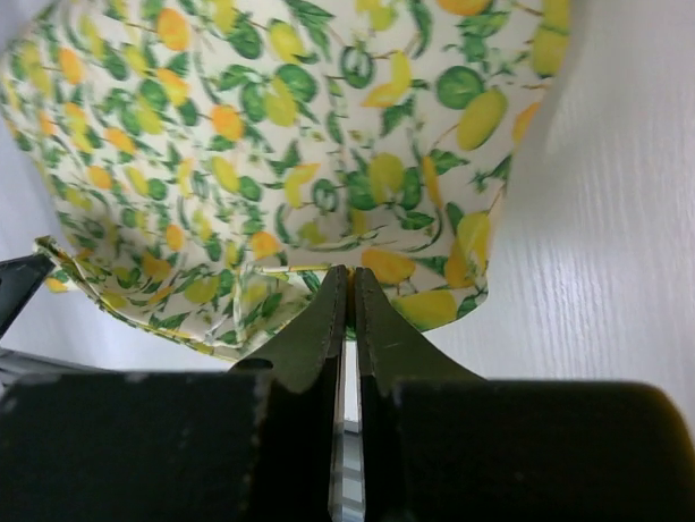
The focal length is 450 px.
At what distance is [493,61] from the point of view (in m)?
0.172

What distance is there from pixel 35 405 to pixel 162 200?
306mm

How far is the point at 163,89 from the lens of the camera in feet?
0.871

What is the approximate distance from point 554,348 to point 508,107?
110 millimetres

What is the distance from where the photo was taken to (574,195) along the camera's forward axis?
179 mm

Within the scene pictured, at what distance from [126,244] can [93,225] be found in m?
0.041

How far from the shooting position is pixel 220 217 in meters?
0.293

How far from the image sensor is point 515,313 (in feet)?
0.680

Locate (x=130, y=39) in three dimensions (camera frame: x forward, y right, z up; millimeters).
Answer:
(256, -124, 127)

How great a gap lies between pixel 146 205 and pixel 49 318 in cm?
28.0

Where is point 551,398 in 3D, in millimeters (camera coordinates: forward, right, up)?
(40, 19, -13)

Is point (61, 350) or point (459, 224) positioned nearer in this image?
point (459, 224)

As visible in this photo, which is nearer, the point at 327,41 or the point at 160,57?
the point at 327,41

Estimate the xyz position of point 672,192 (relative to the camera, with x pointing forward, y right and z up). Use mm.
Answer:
(162, 121, 26)

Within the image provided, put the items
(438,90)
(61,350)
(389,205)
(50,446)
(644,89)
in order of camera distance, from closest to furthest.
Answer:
(50,446), (644,89), (438,90), (389,205), (61,350)

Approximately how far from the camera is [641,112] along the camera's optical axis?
160 mm

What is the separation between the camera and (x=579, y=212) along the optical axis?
180mm

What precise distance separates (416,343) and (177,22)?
22.7 cm

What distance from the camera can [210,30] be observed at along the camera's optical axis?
22.9cm

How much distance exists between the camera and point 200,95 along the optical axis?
0.256m

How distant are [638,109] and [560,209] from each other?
0.147ft

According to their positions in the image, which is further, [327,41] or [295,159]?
[295,159]

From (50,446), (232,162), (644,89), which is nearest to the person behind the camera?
(50,446)
